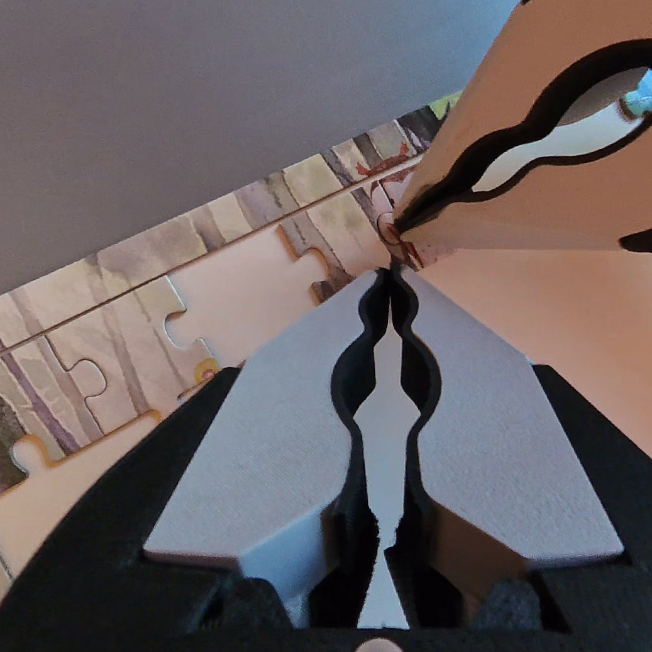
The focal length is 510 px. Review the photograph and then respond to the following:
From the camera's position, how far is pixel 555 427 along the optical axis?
78 millimetres

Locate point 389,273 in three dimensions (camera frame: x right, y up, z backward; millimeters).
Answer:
(19, 14, -135)

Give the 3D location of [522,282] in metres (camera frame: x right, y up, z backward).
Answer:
(0.065, 0.014, -0.157)

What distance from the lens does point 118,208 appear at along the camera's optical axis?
5.85 inches

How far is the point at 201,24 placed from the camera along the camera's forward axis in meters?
0.153

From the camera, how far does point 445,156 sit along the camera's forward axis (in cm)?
12.3

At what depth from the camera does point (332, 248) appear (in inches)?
6.01

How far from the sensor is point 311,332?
0.107m

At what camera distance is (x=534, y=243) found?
0.117 m

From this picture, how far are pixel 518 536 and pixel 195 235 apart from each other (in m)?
0.118

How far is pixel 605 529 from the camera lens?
0.207 ft

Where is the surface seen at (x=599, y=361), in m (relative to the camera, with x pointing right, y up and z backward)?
(0.092, -0.012, -0.157)

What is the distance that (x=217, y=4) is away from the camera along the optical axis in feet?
0.506
